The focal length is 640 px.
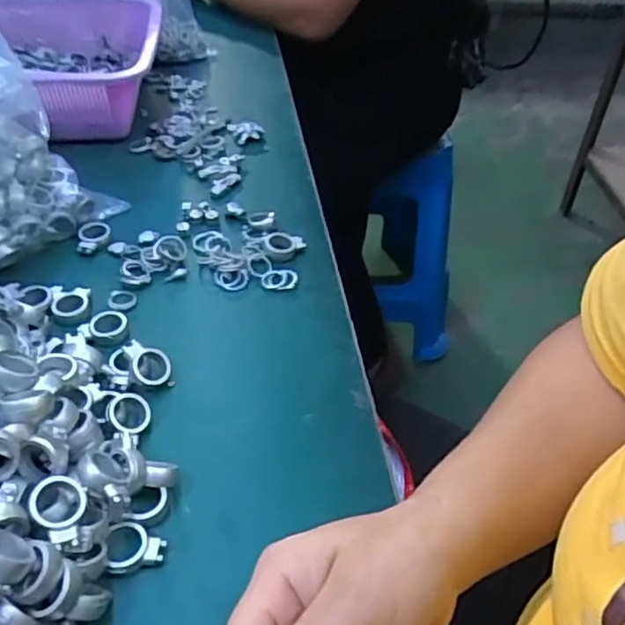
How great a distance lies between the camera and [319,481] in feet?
1.232

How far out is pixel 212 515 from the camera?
14.14 inches

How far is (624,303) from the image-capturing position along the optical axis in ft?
1.003

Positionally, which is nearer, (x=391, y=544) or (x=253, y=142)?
(x=391, y=544)

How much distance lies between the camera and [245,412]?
411 mm

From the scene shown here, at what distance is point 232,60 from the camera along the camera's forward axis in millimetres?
769

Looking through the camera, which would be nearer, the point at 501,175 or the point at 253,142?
the point at 253,142

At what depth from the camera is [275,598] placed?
9.62 inches

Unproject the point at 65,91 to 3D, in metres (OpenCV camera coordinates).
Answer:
(-0.220, -0.196, 0.572)

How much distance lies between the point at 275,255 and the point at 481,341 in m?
1.055

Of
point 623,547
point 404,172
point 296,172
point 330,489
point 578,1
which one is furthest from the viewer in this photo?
point 578,1

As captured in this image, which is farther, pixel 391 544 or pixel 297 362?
pixel 297 362

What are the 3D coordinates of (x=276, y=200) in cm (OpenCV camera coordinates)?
(-3.1, -9.9, 56.7)

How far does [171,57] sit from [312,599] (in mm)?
655

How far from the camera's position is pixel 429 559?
0.253m

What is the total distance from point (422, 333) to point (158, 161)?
828 millimetres

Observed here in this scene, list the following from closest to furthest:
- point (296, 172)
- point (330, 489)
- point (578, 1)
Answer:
point (330, 489)
point (296, 172)
point (578, 1)

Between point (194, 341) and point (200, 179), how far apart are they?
0.202 meters

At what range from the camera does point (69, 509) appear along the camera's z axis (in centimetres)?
31.7

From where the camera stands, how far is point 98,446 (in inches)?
14.00

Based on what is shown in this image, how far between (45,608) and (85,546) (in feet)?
0.107

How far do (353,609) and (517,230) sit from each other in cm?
153.6

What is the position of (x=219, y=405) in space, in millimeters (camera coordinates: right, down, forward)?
(-60, 60, 414)
